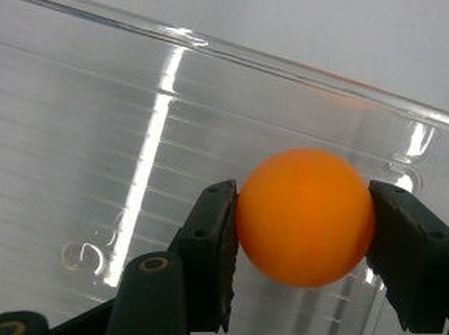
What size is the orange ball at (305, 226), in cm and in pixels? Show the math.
Actual size ~ 3.6 cm
Opposite edges: (305, 149), (305, 286)
Apparent size = 286 - 149 = 137 px
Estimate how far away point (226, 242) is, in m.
0.079
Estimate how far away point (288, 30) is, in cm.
14.3
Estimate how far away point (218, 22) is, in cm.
14.4
